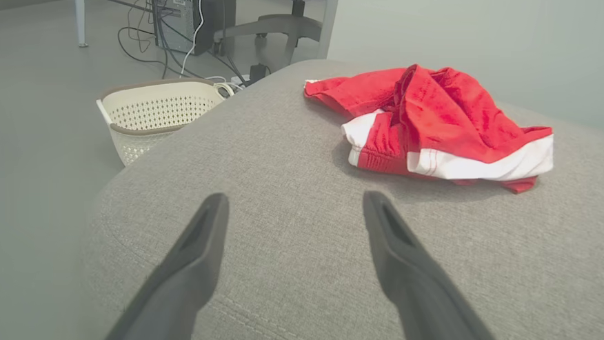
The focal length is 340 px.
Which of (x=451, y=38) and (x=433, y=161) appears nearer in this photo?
(x=433, y=161)

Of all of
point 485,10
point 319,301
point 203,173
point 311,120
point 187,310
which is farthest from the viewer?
point 485,10

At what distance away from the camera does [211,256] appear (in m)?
0.08

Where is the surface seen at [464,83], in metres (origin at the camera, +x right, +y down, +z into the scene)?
(0.150, -0.081, 0.314)

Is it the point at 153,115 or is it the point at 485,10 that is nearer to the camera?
the point at 485,10

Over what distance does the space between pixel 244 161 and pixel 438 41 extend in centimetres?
60.2

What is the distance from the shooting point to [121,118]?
942mm

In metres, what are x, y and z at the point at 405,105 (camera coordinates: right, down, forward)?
(0.083, -0.053, 0.276)

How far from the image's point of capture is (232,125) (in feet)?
1.17

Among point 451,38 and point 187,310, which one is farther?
point 451,38

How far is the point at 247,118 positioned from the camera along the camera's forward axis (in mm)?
369

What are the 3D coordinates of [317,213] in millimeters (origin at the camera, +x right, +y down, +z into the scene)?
(11, 34, 265)

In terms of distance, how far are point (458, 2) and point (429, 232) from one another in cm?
59.9

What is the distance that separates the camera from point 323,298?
21.9 centimetres

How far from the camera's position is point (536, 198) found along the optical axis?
297 mm

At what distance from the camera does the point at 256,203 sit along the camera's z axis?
0.27m

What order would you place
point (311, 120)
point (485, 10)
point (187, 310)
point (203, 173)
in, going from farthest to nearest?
point (485, 10)
point (311, 120)
point (203, 173)
point (187, 310)

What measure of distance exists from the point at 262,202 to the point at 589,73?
729 mm

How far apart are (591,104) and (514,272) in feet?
2.12

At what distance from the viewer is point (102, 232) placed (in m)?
0.26

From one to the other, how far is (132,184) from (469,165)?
0.918ft

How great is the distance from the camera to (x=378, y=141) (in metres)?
0.28

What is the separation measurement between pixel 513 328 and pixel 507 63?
2.120 ft
